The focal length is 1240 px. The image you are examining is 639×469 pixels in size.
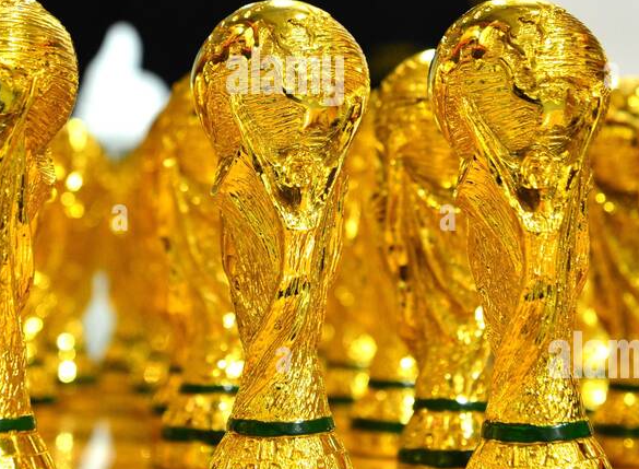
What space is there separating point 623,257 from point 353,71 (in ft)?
1.08

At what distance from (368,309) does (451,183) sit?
0.23m

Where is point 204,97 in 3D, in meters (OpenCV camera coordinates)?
(-0.05, -0.07, 0.59)

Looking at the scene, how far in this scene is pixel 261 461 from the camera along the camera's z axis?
22.6 inches

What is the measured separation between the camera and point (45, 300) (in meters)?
0.97

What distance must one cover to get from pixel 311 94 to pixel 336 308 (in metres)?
0.41

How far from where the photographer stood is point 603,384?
889 millimetres

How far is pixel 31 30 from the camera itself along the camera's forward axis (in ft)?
1.85

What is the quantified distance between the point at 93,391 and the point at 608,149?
531 millimetres

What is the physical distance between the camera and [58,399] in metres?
1.02

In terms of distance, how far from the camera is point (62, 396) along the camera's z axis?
3.48ft

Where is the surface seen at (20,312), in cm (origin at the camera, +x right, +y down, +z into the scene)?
(-15, 4, 61)

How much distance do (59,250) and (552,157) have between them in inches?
19.9

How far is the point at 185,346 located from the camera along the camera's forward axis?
827 millimetres

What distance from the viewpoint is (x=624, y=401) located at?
829 millimetres

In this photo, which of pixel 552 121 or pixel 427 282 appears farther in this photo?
pixel 427 282

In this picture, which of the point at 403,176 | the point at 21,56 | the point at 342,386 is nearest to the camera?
the point at 21,56

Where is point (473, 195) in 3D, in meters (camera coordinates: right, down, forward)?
(0.07, -0.02, 0.60)

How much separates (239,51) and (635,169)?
33 cm

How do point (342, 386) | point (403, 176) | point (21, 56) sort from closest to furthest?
point (21, 56)
point (403, 176)
point (342, 386)

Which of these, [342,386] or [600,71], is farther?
[342,386]

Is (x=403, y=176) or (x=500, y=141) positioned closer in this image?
(x=500, y=141)

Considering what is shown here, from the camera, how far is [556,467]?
0.58 meters
